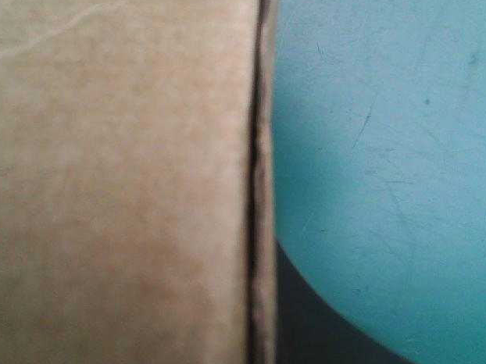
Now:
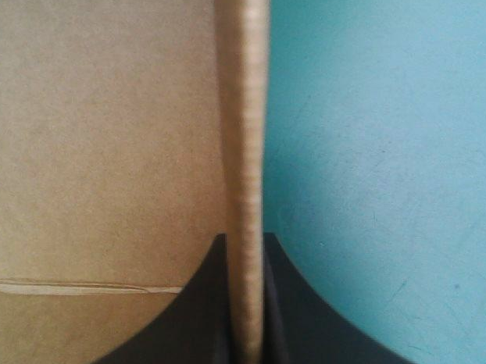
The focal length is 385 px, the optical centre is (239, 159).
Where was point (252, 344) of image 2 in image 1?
moved
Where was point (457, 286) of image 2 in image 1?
[428, 101]
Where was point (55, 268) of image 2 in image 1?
out of view
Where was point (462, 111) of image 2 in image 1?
out of view
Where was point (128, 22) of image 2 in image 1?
out of view
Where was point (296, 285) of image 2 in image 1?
on the gripper
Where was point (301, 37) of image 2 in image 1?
out of view
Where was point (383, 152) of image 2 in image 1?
out of view
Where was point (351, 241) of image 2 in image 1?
[301, 87]
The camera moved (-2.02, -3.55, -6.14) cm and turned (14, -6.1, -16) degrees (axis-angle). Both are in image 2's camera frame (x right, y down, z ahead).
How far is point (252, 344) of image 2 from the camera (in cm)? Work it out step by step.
Match in image 1: it moved, so can't triangulate
Depth by eye: about 8.9 cm
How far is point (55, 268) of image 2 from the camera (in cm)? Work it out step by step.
Match in image 1: out of view, so can't triangulate
Depth by eye: about 18.1 cm
